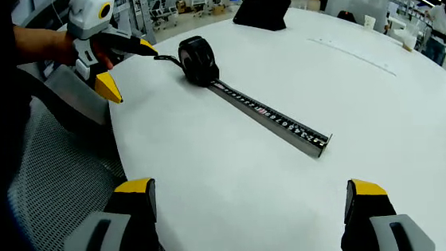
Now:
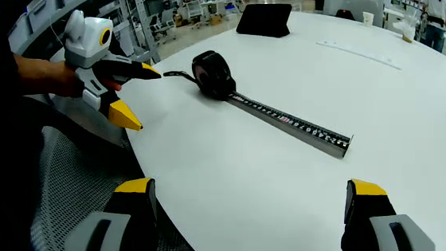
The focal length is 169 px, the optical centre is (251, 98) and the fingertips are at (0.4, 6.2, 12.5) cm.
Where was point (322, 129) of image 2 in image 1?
[300, 125]
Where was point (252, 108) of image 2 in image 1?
[231, 97]
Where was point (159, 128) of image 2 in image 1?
[139, 108]
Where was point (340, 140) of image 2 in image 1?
[318, 138]
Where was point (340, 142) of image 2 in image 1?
[317, 140]
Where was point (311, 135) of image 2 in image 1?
[286, 129]
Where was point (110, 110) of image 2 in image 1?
[96, 81]
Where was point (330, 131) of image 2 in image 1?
[308, 128]
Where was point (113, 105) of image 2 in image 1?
[99, 76]
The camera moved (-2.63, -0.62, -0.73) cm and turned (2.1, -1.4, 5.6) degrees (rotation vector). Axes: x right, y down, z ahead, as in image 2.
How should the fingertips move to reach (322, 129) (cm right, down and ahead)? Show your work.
In image 1: (300, 125)
Lens distortion: too large to triangulate
Estimated depth ≈ 21.9 cm
Right of the camera ≈ 10.0 cm
Down from the camera ≈ 4.4 cm
Offset = (right, down, depth) − fingertips = (10.0, 4.4, 21.9) − (0.4, 6.2, 12.5) = (9.6, -1.8, 9.4) cm
Between the fingers? no
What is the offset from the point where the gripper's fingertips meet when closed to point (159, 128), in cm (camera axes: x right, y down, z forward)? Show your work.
In image 1: (139, 108)
Lens distortion: too large to triangulate
Estimated depth ≈ 27.5 cm
Right of the camera ≈ -16.8 cm
Down from the camera ≈ 5.6 cm
Offset = (right, down, depth) − fingertips = (-16.8, 5.6, 27.5) − (0.4, 6.2, 12.5) = (-17.2, -0.6, 15.0) cm
Between the fingers? no
